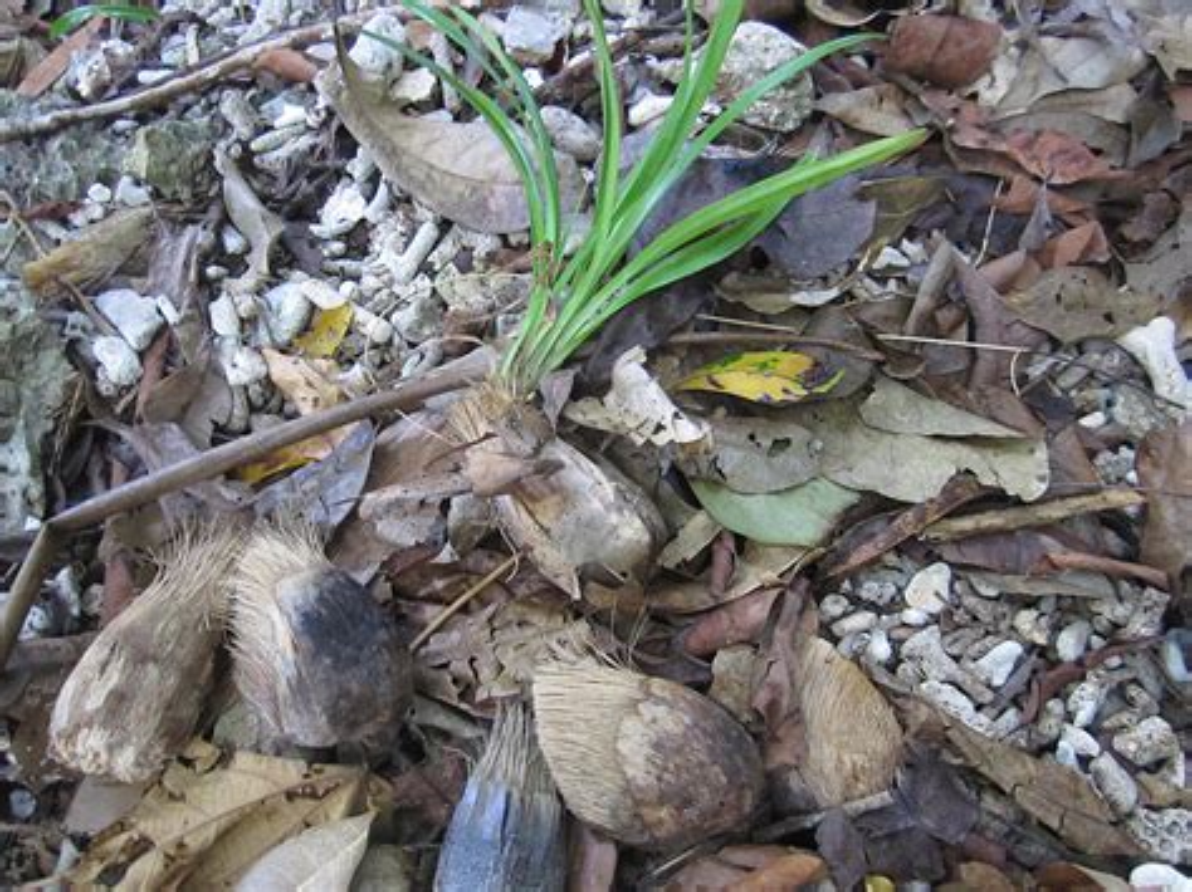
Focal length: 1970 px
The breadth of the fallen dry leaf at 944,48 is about 2.0 centimeters.
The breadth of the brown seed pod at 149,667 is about 3.2 centimeters.
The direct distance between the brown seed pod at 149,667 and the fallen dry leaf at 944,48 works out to 28.3 centimeters.
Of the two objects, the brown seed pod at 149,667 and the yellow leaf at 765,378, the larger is the brown seed pod.
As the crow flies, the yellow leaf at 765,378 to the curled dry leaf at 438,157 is 12.3 centimeters.
